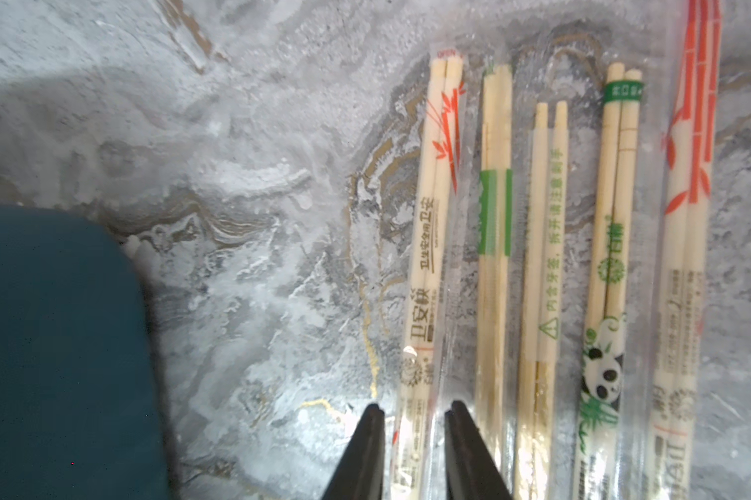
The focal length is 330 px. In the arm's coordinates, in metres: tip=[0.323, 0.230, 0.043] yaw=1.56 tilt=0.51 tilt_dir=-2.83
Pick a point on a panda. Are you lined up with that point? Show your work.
Panda: at (601, 366)
Going straight down, the gripper lands at: (434, 383)
Offset right in the picture ~ 0.057 m
Offset up in the picture ~ 0.010 m
Picture right, in the arm's axes = (cos(yaw), sin(yaw)) = (cos(1.56), sin(1.56)) = (0.011, 1.000)
Picture up, in the arm's axes = (-sin(yaw), cos(yaw)) = (-1.000, 0.011)
Move = offset right * picture right + offset up * picture up = 0.057 * (0.011, 1.000) + 0.010 * (-1.000, 0.011) = (-0.009, 0.057) m
New position = tip + move = (0.323, 0.230) + (-0.009, 0.057) = (0.314, 0.287) m
Length of the move = sqrt((-0.009)**2 + 0.057**2) = 0.058 m
Lined up (within 0.02 m)? 0.058 >= 0.02, so no
